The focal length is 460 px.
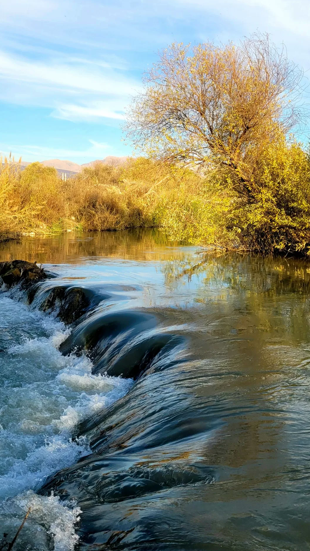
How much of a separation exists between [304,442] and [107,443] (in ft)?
6.67

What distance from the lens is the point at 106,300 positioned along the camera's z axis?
35.8 ft

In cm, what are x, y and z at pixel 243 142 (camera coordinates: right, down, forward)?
(347, -522, 1807)

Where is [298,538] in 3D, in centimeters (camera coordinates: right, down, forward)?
(86, 158, 277)

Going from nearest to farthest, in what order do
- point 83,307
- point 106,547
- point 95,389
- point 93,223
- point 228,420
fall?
point 106,547 < point 228,420 < point 95,389 < point 83,307 < point 93,223

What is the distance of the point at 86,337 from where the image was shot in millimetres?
8800

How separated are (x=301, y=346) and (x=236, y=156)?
11.7m

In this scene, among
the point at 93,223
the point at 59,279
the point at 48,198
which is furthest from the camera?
the point at 93,223

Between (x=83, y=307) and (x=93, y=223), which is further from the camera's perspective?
(x=93, y=223)

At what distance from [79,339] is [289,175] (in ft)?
33.2

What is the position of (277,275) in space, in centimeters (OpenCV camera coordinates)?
(379, 0, 1426)

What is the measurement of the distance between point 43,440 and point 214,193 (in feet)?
46.1

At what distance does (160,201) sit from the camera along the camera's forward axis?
20376 mm

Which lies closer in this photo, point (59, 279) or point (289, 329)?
point (289, 329)

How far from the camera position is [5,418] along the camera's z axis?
580 cm

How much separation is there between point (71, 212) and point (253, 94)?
77.4 feet

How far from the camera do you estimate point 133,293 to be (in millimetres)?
11829

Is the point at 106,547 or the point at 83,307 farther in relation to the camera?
the point at 83,307

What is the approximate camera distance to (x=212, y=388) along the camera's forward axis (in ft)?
17.3

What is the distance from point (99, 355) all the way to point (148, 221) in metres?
37.1

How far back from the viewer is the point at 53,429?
18.3ft

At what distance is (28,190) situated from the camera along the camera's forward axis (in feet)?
98.2

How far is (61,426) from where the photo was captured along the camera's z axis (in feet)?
18.5
